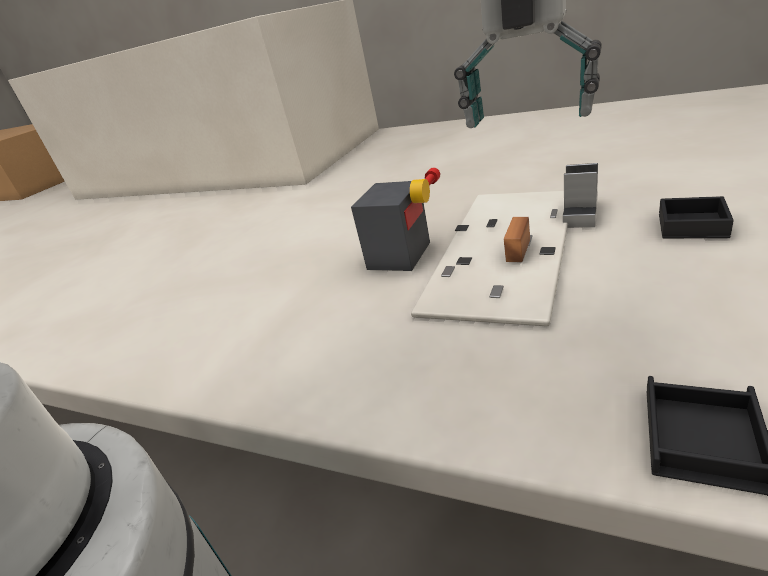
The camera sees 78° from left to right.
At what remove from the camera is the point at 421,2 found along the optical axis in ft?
9.221

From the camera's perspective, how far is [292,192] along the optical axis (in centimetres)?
151.9

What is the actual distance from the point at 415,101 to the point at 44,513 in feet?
10.444

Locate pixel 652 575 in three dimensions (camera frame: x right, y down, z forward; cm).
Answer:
(61.8, 66.1, 109.3)

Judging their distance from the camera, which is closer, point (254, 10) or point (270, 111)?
point (270, 111)

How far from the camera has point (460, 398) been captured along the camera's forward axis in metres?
0.615

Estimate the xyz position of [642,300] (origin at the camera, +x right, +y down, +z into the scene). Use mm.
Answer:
(386, 19, 709)

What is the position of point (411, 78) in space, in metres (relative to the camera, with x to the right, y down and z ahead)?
(0.178, -1.354, 3.072)

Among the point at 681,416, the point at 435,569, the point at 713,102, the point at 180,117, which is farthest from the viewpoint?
the point at 180,117

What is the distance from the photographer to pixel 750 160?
3.416 ft

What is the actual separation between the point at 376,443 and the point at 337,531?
92.1 centimetres

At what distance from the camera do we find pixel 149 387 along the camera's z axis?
774mm

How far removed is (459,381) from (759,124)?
1.159 m

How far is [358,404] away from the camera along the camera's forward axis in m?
0.643

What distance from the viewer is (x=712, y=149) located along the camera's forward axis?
1.134m

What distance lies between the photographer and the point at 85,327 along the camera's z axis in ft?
3.294

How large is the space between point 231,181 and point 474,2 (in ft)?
6.353

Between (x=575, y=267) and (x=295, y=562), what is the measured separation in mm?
1077

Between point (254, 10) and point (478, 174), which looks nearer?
point (478, 174)

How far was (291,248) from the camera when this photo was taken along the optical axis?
113.9cm

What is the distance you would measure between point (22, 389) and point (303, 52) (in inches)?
57.24

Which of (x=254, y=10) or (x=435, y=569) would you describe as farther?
(x=254, y=10)

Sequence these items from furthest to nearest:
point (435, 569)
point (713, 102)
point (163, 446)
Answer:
point (163, 446) > point (713, 102) > point (435, 569)
